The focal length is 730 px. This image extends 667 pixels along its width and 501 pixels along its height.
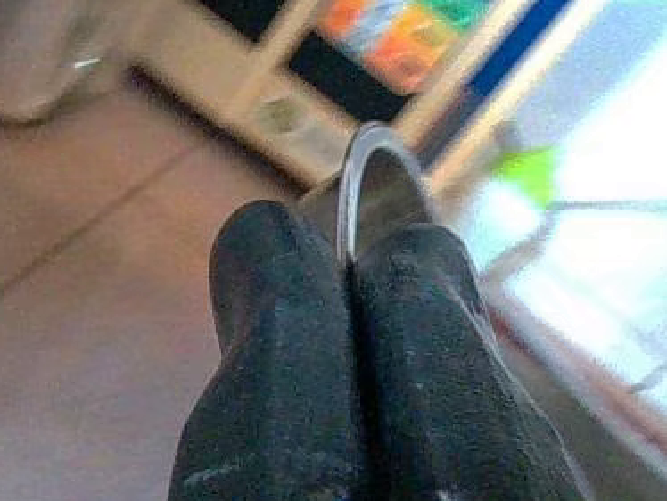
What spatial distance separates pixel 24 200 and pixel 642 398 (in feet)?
1.822

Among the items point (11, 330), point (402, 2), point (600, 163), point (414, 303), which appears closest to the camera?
point (414, 303)

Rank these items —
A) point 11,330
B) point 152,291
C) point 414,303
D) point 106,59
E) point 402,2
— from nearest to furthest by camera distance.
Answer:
point 414,303
point 11,330
point 152,291
point 106,59
point 402,2

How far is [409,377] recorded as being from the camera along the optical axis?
6.7 cm

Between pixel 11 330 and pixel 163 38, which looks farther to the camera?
pixel 163 38

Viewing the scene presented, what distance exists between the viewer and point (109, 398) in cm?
21.4

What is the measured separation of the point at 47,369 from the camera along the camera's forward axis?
20.7cm

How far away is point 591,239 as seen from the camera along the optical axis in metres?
0.601

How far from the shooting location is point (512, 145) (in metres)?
0.573

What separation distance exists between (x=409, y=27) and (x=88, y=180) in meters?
0.187

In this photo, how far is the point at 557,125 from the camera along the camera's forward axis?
56.7 cm

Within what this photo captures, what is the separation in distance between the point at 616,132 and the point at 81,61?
428mm

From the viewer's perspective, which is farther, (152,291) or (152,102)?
(152,102)

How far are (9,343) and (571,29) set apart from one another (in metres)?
0.315

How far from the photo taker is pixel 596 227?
0.596m

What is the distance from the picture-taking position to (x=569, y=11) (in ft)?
1.235

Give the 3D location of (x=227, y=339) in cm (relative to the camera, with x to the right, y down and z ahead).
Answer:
(-1.3, 1.1, 8.5)

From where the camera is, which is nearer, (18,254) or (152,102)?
(18,254)

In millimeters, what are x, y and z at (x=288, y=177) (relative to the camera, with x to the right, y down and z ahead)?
(-28, -44, 433)

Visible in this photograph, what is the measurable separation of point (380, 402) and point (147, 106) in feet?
1.177

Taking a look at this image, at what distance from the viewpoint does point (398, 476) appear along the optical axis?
2.41 inches

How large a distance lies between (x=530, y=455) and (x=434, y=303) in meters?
0.021

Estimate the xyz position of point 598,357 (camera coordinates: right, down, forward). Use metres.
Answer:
(0.230, 0.094, 0.638)
